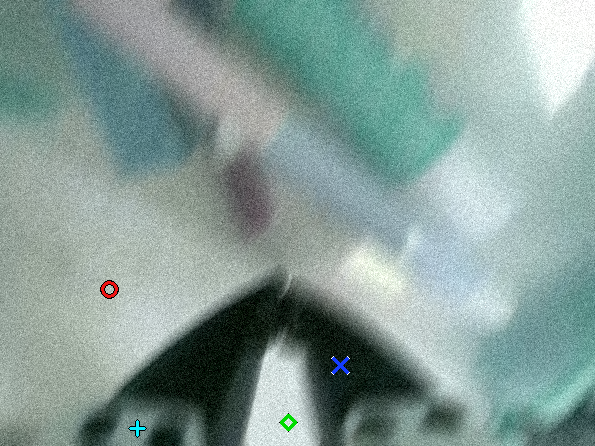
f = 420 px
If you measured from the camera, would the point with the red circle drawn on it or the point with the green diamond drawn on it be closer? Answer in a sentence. Going with the point with the red circle drawn on it.
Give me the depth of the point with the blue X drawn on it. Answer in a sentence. The camera is 9.2 cm from the point with the blue X drawn on it.
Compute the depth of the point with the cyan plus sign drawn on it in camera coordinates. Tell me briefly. 7.1 cm, roughly.
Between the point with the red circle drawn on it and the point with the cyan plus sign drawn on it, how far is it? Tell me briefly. ~9.0 cm
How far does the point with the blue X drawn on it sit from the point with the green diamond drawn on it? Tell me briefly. Roughly 9.7 cm.
